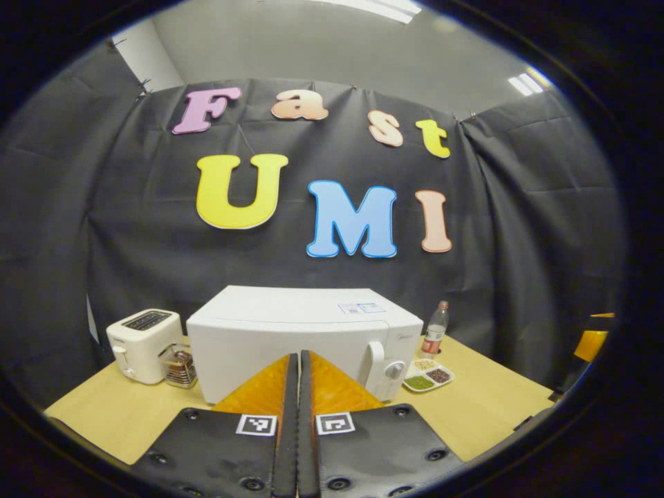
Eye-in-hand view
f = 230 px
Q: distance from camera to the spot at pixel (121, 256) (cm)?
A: 56.6 cm
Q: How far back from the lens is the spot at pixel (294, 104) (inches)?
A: 32.6 in
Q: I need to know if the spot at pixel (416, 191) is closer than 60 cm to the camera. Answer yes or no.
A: no
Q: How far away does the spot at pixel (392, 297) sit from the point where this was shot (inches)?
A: 34.5 in
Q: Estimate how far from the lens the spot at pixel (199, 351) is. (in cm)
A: 29.9 cm
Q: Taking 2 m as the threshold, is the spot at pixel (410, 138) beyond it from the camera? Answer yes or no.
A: no
